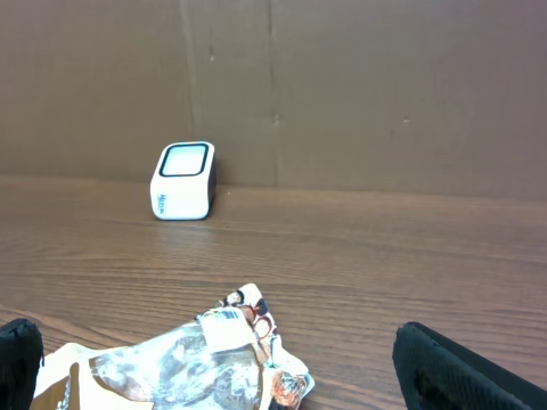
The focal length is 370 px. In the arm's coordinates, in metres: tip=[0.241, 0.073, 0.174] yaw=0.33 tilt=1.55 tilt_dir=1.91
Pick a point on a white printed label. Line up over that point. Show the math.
White printed label: pixel (227, 329)
Going straight down, the gripper lands: below the image
Offset right in the image ~ -0.011 m
Offset up in the image ~ 0.162 m
Image right, in the arm's axes = (cos(yaw), sin(yaw)) = (cos(0.33), sin(0.33)) = (0.946, 0.324)
Image up, in the arm's axes = (-sin(yaw), cos(yaw)) = (-0.324, 0.946)
Move = offset right * image right + offset up * image up = -0.011 * (0.946, 0.324) + 0.162 * (-0.324, 0.946) = (-0.063, 0.150) m
Target = tip + move = (0.241, 0.073) + (-0.063, 0.150) = (0.178, 0.223) m
Length of the move = sqrt((-0.063)**2 + 0.150**2) = 0.163 m
Lined up before the move (within 0.02 m)? 0.163 >= 0.02, so no
